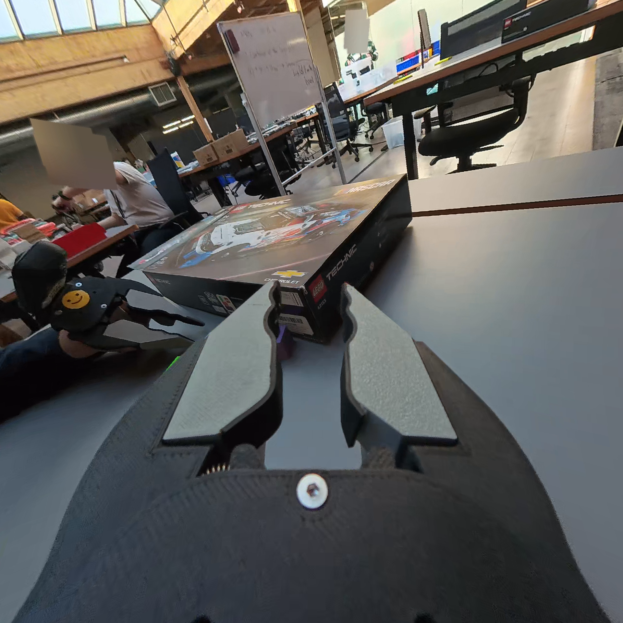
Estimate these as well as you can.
Not the pixel distance, the real one: how far is the purple cube at pixel (x=286, y=344) from the surface at (x=261, y=272)? I need it in cm. Round it. Return JSON. Answer: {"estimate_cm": 8}
What's the camera depth reading for the purple cube at pixel (x=286, y=344)? I need it in cm. Round it. Return JSON. Answer: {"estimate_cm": 27}
What is the distance between the camera and the surface at (x=55, y=569)? I need it in cm. Round it. Return JSON. Answer: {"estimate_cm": 4}
Based on this photo, what's the distance between the surface at (x=55, y=569) and the surface at (x=605, y=384)? I need it in cm. Round it. Return JSON. Answer: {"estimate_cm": 25}
What's the depth to the surface at (x=261, y=272)? I need it in cm. Round it. Return JSON. Answer: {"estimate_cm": 28}
the camera and the surface at (x=540, y=155) more than 300 centimeters apart? Return JSON. Answer: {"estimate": false}
Check whether the distance from the camera to the surface at (x=66, y=494) exceeds 40 centimeters. Return JSON. Answer: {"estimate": false}
Give me the range from the camera to the surface at (x=2, y=483). I need it in cm. Round it. Return JSON. Answer: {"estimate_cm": 28}
